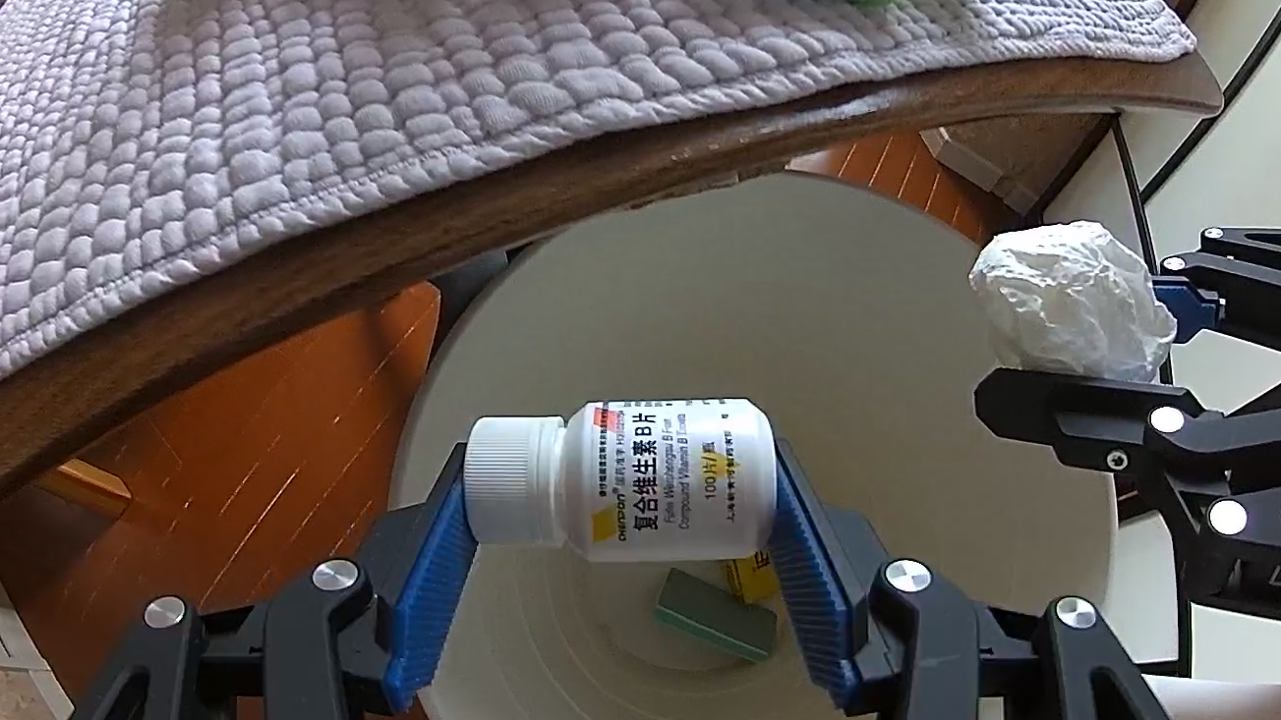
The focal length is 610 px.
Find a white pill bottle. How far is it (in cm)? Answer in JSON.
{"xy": [631, 480], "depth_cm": 9.3}
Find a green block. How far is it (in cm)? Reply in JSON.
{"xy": [717, 613], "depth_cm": 37.7}
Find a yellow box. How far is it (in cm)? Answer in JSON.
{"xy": [750, 575], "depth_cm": 38.8}
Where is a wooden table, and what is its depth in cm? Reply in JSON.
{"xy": [522, 224], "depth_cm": 12.6}
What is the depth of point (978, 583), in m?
0.24
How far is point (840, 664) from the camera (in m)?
0.06
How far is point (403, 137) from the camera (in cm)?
12.9
